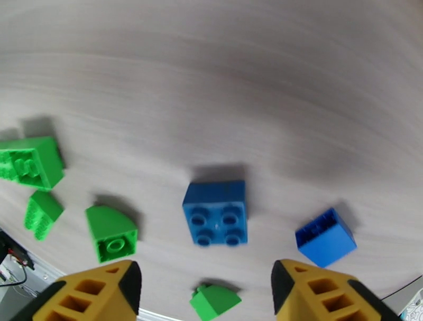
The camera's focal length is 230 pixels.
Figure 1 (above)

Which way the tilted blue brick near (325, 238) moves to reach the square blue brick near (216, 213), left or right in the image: left.
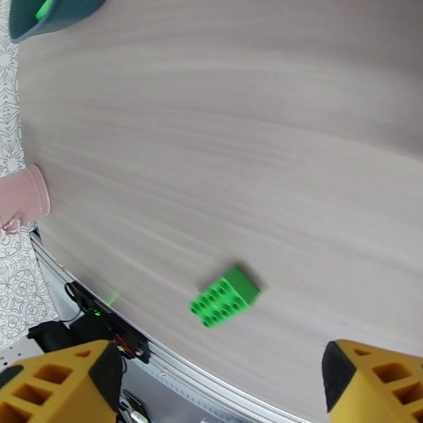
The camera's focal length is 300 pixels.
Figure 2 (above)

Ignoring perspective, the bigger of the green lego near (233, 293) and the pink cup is the pink cup.
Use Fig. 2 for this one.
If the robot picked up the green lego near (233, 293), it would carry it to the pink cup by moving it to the left in the frame.
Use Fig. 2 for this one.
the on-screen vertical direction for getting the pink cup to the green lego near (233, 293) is down
